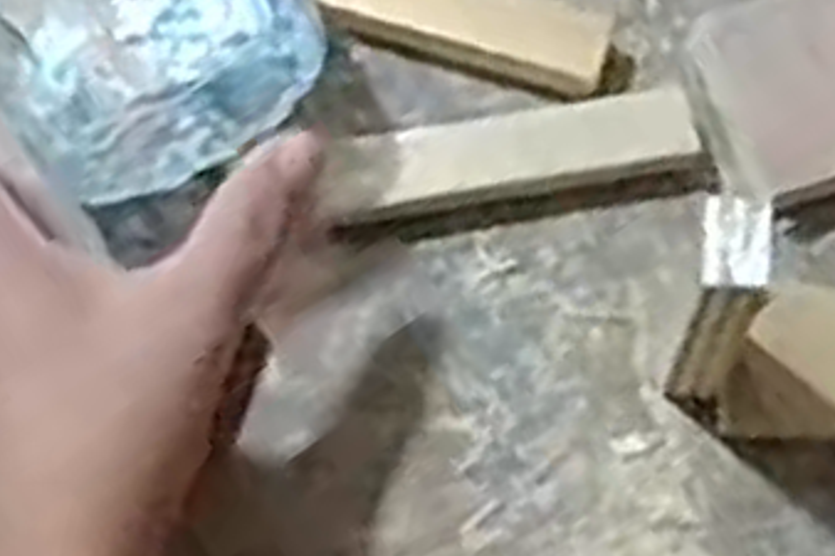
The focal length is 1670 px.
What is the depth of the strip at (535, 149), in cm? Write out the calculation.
Edge pixels: (318, 192), (696, 128)
Real span ≈ 11.1 cm
Apparent span = sqrt((696 - 318)^2 + (192 - 128)^2) = 383 px
Depth = focal length * real span / apparent span = 1670 * 11.1 / 383 = 48.4 cm
